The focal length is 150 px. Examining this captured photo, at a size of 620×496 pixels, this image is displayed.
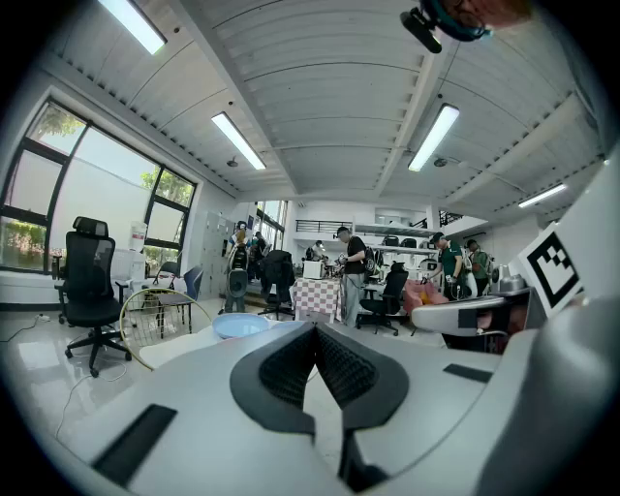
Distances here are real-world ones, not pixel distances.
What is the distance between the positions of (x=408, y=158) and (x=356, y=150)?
942mm

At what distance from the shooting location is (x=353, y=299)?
1998 millimetres

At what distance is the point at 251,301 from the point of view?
2.832 m

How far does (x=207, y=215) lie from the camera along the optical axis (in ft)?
8.517

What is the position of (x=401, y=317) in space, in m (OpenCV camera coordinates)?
(1.745, 1.304, 2.527)

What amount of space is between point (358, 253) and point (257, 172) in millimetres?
2801

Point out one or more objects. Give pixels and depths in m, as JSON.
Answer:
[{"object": "blue plate", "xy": [240, 325], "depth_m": 0.600}]

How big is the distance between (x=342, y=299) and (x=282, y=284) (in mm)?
919

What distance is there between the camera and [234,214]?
399.9cm

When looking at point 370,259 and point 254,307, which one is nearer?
point 370,259

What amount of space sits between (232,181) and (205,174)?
0.781 m

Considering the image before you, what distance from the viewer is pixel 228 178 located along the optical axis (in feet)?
10.461

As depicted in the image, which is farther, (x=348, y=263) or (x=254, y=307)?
(x=254, y=307)

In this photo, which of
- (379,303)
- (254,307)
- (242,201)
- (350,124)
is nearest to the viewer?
(350,124)

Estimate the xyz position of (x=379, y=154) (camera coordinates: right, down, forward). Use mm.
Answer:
(1109, -1658, 2099)

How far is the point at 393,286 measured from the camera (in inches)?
85.80

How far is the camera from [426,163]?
1.999 meters

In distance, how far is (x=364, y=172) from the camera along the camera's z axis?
2676 millimetres
